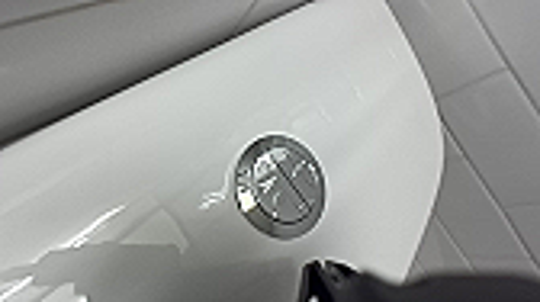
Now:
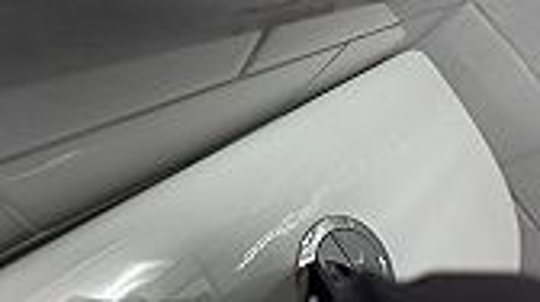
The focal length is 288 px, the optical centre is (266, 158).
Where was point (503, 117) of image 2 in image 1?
[444, 51]
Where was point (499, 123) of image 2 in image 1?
[441, 57]
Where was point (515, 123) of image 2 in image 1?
[454, 57]
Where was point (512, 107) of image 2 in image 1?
[453, 41]
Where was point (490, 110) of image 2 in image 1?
[433, 45]
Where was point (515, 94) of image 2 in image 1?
[456, 28]
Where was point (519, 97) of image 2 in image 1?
[459, 31]
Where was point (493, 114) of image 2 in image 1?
[436, 48]
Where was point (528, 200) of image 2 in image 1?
[460, 131]
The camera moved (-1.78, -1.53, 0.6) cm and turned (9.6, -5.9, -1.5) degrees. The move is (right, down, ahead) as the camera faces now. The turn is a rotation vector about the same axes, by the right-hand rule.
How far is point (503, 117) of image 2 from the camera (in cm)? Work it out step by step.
Match in image 1: (444, 51)
Lens distortion: small
Without the rotation = (444, 51) rotated by (-9.6, 5.9, 1.5) degrees = (480, 103)
Parallax in x = 480 - 503 = -23 px
Pixels from centre = 480 - 266 = 214 px
Depth = (focal length * move right - pixels from centre * move ahead) / parallax = (288 * (-1.78) - 214 * 0.6) / (-23) = (-512.64 - 128.4) / (-23) = -641.04 / (-23) = 27.9 cm
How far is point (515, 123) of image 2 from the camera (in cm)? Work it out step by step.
Match in image 1: (454, 57)
Lens distortion: small
Without the rotation = (454, 57) rotated by (-9.6, 5.9, 1.5) degrees = (492, 109)
Parallax in x = 492 - 515 = -23 px
Pixels from centre = 492 - 266 = 226 px
Depth = (focal length * move right - pixels from centre * move ahead) / parallax = (288 * (-1.78) - 226 * 0.6) / (-23) = (-512.64 - 135.6) / (-23) = -648.24 / (-23) = 28.2 cm
